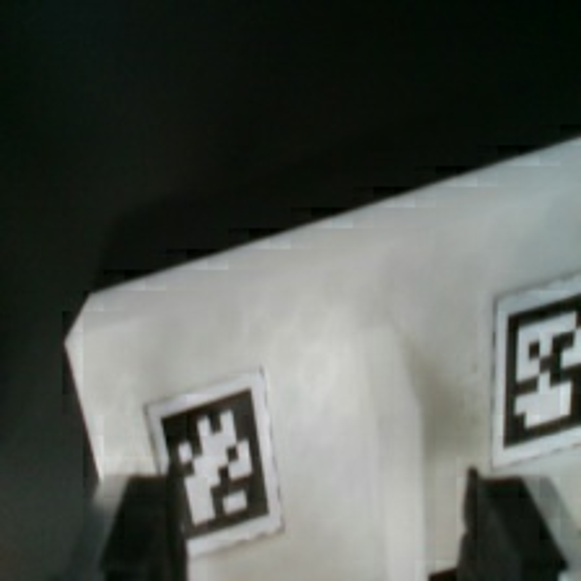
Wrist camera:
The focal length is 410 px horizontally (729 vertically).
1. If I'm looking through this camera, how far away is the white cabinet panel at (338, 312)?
8.5 centimeters.
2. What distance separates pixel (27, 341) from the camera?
9.6 centimeters.
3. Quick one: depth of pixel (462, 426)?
9.4 centimeters.
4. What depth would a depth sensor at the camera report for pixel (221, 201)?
9.0 centimeters.
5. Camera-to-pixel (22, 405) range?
10.0 centimeters.
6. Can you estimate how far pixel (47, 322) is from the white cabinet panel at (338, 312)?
6.7 centimeters.
